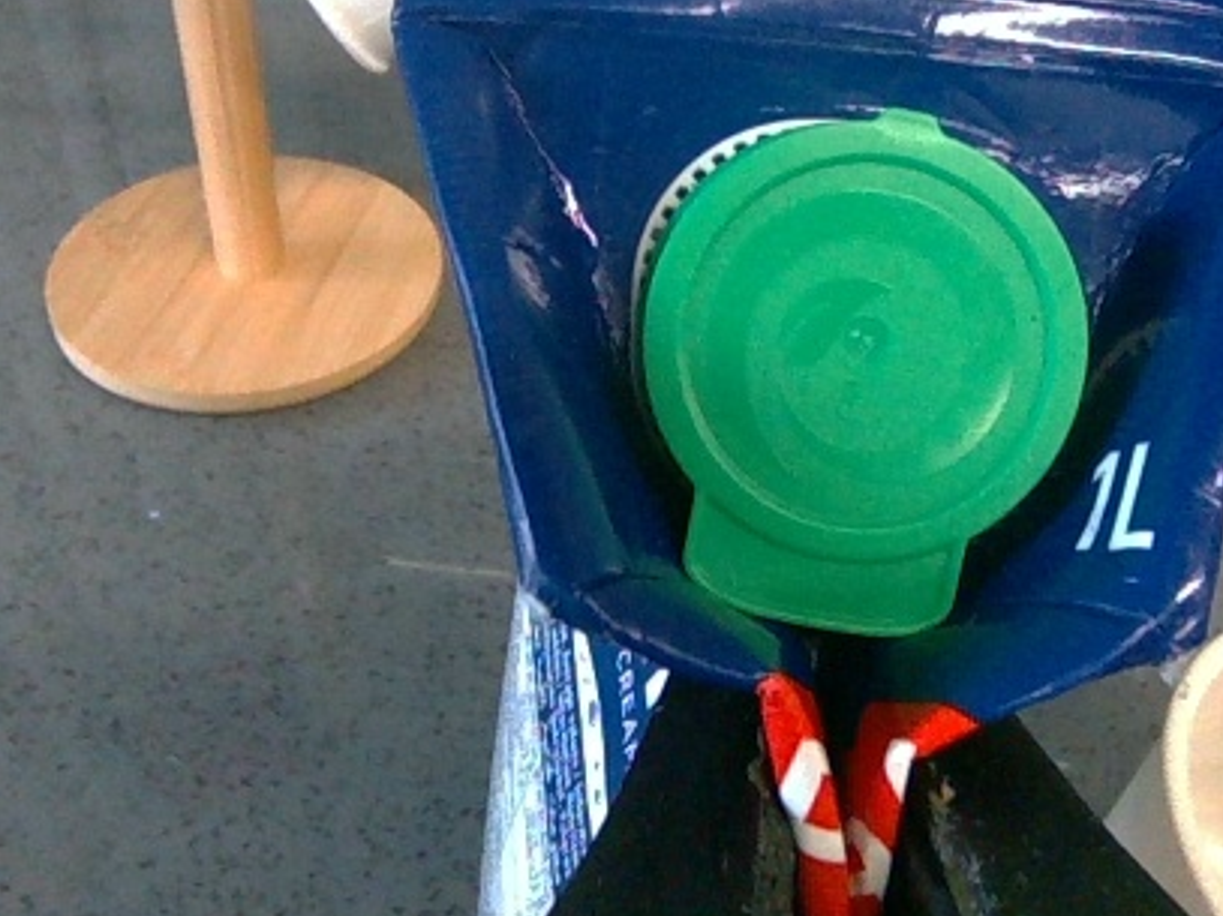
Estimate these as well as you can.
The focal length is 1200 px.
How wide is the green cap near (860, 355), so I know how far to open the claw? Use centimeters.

2.8 centimeters

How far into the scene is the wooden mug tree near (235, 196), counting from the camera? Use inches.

14.8 inches

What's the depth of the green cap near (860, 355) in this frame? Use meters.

0.077 meters

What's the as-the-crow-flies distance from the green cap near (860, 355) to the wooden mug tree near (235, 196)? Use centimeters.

33.6 centimeters

